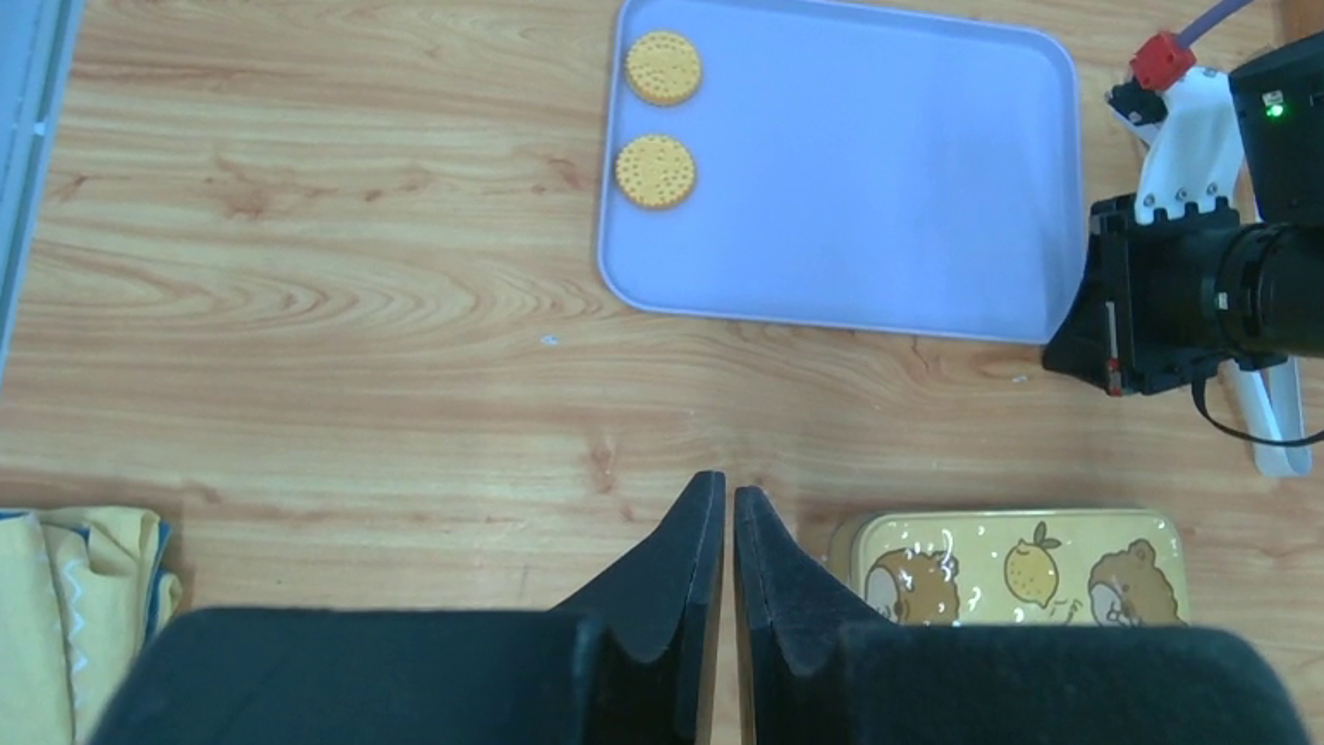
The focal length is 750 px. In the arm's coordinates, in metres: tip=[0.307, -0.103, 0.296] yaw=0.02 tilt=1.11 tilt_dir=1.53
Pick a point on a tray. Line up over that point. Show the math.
Tray: at (881, 214)
Going straight down, the gripper lands at: (669, 549)
Error right in the image ≈ 0.126 m
Error up in the image ≈ 0.213 m
Image right, in the arm's axes = (cos(yaw), sin(yaw)) = (cos(0.02), sin(0.02)) = (1.000, 0.020)
Image up, in the arm's axes = (-sin(yaw), cos(yaw)) = (-0.020, 1.000)
Move = error right × image right + error up × image up = 0.126 × (1.000, 0.020) + 0.213 × (-0.020, 1.000) = (0.122, 0.216) m
New position = tip + move = (0.307, -0.103) + (0.122, 0.216) = (0.429, 0.113) m
Length of the move = √(0.122² + 0.216²) = 0.248 m
Lined up to begin with (within 0.02 m)? 0.248 ≥ 0.02, so no
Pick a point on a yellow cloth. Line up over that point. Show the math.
Yellow cloth: at (81, 589)
Going straight down, the gripper lands at: (669, 549)
Error right in the image ≈ -0.276 m
Error up in the image ≈ -0.027 m
Image right, in the arm's axes = (cos(yaw), sin(yaw)) = (cos(0.02), sin(0.02)) = (1.000, 0.020)
Image up, in the arm's axes = (-sin(yaw), cos(yaw)) = (-0.020, 1.000)
Move = error right × image right + error up × image up = -0.276 × (1.000, 0.020) + (-0.027) × (-0.020, 1.000) = (-0.275, -0.033) m
New position = tip + move = (0.307, -0.103) + (-0.275, -0.033) = (0.032, -0.136) m
Length of the move = √((-0.275)² + (-0.033)²) = 0.277 m
Lined up to begin with (within 0.02 m)? 0.277 ≥ 0.02, so no
